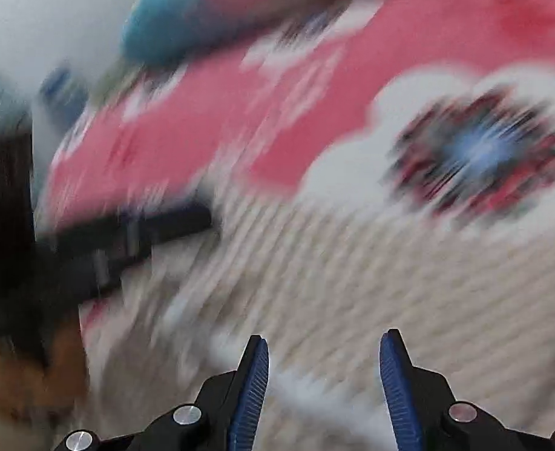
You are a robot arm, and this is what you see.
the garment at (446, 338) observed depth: 141 mm
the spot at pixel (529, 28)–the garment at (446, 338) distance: 309 mm
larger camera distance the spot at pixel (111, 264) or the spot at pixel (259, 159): The spot at pixel (259, 159)
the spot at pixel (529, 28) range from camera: 256 mm
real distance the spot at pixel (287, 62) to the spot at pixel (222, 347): 402 mm
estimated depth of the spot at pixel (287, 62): 475 mm
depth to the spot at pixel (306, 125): 344 mm
